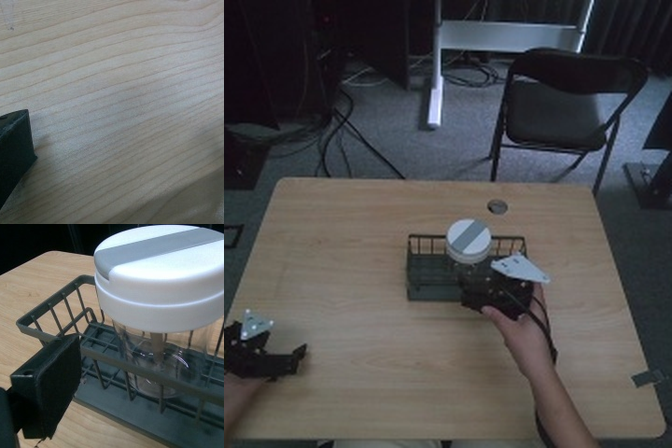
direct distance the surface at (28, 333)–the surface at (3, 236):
106.9 cm
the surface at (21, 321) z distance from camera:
17.8 cm
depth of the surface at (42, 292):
42.9 cm
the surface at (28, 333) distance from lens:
17.5 cm
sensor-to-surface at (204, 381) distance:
18.4 cm
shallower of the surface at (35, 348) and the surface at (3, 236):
the surface at (35, 348)
